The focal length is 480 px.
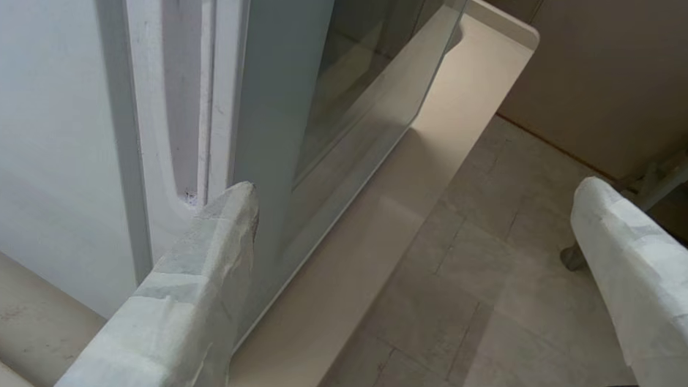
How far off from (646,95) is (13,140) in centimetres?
223.3

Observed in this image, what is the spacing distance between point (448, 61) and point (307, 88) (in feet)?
1.906

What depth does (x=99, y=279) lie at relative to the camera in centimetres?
28.5

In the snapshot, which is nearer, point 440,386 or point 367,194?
point 367,194

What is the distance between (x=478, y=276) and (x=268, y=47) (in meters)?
1.601

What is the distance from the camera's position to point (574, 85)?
2.057 meters

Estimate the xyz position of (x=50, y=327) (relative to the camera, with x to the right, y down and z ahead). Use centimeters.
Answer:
(-19.9, 9.1, 33.0)

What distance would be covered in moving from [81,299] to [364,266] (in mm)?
219

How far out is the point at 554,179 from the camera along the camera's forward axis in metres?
2.140

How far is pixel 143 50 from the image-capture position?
158 millimetres

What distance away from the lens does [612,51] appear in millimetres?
1902

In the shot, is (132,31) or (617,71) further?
(617,71)

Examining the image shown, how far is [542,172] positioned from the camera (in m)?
2.146

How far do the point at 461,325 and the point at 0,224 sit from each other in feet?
4.556

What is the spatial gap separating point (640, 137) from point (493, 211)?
0.778 m

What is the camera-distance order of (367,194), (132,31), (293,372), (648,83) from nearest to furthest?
(132,31) → (293,372) → (367,194) → (648,83)

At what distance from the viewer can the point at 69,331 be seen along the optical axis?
1.088 ft

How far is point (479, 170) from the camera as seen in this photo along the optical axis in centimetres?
201.7

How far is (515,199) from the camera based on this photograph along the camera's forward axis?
1.968 meters

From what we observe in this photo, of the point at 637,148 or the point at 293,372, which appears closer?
the point at 293,372

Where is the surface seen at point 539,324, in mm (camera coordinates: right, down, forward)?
(689, 459, 1590)

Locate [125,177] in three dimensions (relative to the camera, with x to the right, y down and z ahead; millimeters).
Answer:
(-91, -6, 206)

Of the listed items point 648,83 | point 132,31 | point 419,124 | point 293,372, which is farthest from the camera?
point 648,83
